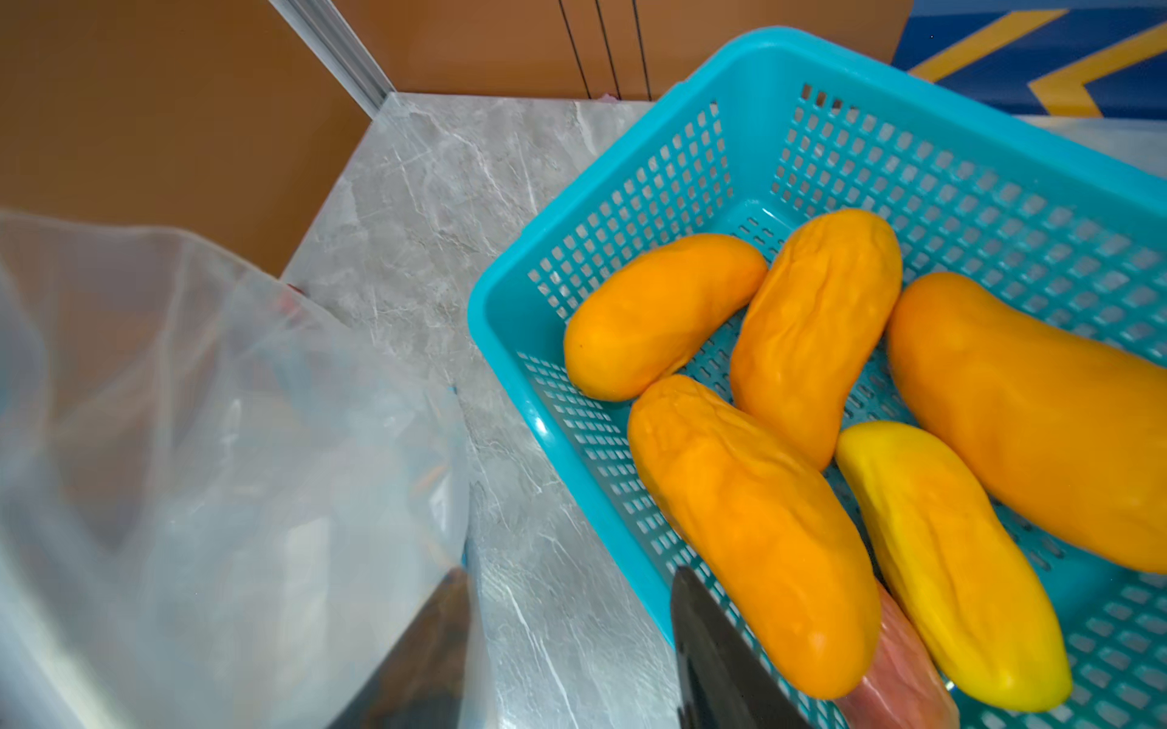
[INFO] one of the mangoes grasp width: 62 millimeters
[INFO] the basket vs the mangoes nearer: The mangoes
